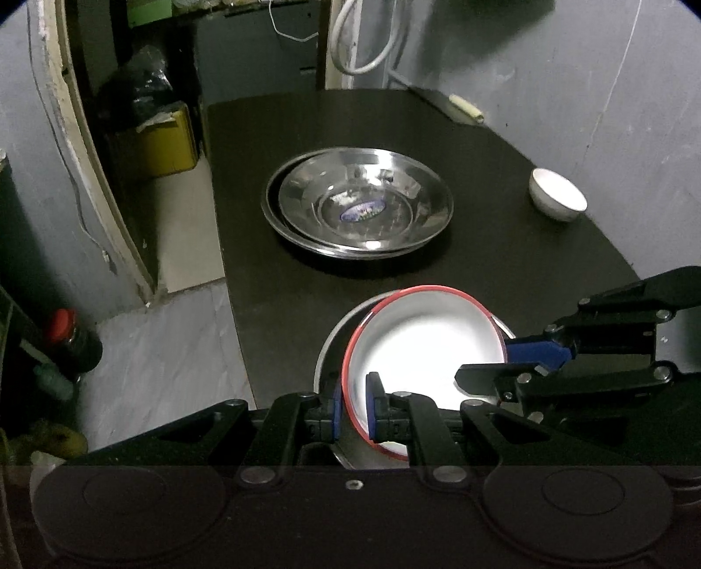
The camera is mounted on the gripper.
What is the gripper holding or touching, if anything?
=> The gripper is at a white bowl with a red rim.
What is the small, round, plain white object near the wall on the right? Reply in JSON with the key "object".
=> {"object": "bowl"}
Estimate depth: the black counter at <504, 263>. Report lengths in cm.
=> 29.7 centimeters.
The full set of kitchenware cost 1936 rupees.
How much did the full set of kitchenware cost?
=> The full set of kitchenware cost 1936 rupees.
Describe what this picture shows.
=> Black gripper arms reach over a dark tabletop with shiny metal dishes and white bowls on it, beside a grey wall and an open doorway.
